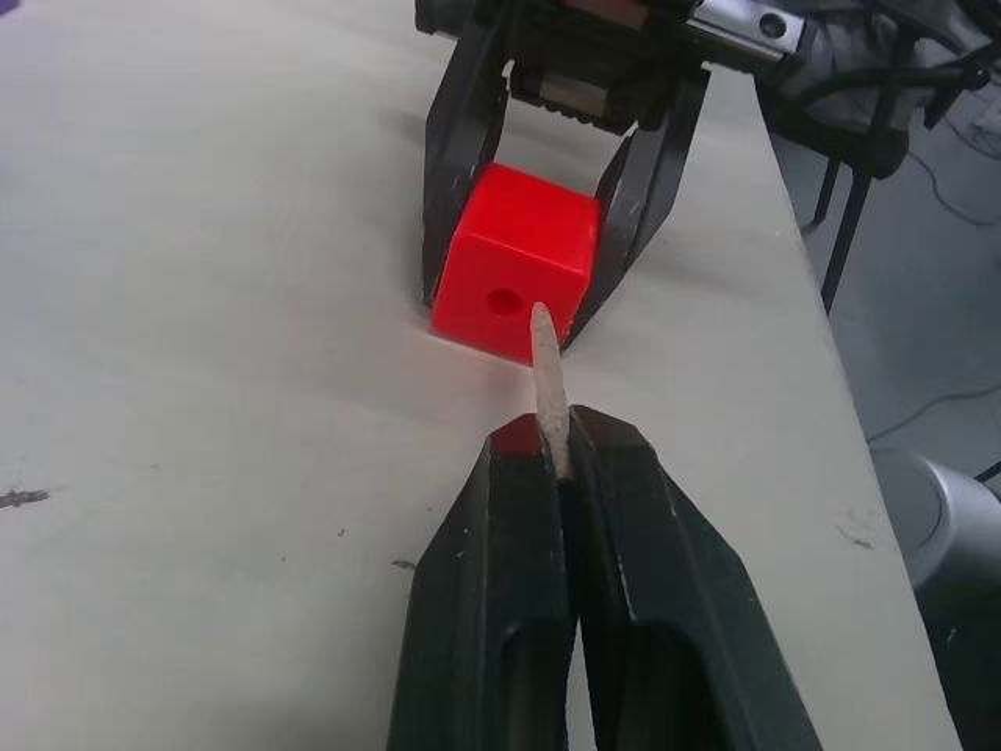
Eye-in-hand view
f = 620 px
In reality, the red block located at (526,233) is 28 millimeters wide.
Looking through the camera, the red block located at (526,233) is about 124 millimeters away.
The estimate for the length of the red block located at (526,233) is 39 millimeters.
